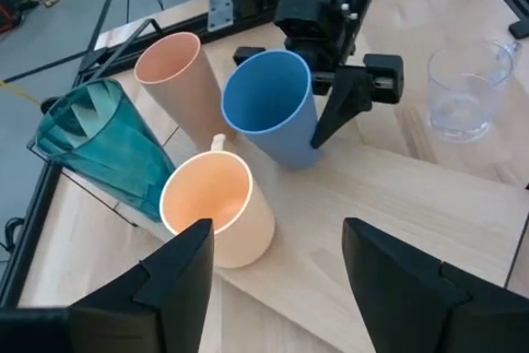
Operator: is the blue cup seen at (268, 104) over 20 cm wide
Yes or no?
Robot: no
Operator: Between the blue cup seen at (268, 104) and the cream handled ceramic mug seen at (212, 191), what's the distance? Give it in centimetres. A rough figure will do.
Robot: 10
